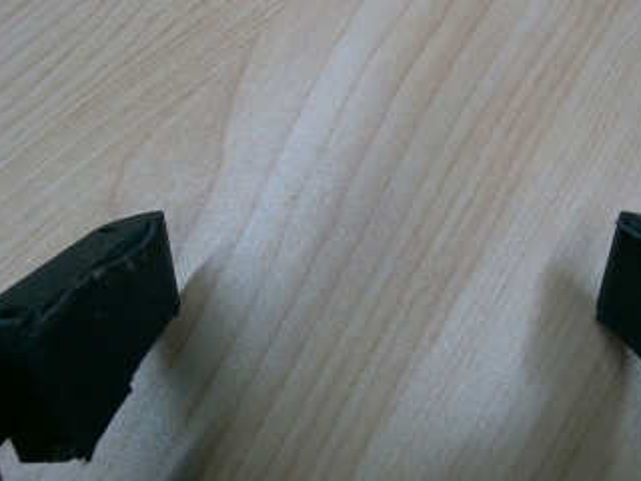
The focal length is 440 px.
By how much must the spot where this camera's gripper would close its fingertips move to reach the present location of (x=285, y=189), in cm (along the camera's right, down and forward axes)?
(-2.2, -0.8, 0.0)

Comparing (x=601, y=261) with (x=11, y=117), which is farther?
(x=11, y=117)

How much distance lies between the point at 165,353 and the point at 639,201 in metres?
0.115

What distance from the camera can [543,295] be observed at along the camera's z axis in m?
0.093

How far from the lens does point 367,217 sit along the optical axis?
0.337 ft

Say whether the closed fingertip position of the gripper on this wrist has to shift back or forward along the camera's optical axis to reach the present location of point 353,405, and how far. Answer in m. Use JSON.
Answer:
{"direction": "back", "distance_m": 0.020}

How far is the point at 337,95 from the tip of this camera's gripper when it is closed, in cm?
3.7

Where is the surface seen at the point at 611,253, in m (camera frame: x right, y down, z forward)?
(0.055, 0.002, 0.077)

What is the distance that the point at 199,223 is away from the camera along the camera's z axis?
105 mm

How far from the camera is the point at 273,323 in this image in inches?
3.73

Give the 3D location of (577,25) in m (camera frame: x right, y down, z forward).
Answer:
(0.076, -0.064, 0.122)

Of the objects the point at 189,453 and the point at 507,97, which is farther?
the point at 507,97

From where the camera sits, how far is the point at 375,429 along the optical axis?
3.35 inches

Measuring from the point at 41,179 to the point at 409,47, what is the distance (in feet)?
0.338

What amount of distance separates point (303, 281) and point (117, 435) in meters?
0.048

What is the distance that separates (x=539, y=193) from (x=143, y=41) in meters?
0.117

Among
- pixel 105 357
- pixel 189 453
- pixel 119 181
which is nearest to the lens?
pixel 105 357

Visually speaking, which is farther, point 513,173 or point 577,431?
point 513,173

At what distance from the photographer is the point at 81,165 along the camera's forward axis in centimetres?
11.4

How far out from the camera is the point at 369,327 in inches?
3.66

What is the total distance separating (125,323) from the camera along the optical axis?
2.80 inches

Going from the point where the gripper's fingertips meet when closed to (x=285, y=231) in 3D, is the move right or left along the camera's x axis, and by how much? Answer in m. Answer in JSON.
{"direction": "left", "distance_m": 0.022}

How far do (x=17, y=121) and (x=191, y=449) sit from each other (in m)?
0.097

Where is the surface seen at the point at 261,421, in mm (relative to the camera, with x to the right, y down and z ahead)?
(-12, 36, 87)

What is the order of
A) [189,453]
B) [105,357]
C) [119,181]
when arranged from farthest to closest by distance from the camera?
[119,181]
[189,453]
[105,357]

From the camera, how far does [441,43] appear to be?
12.2 centimetres

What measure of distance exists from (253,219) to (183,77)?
1.93 inches
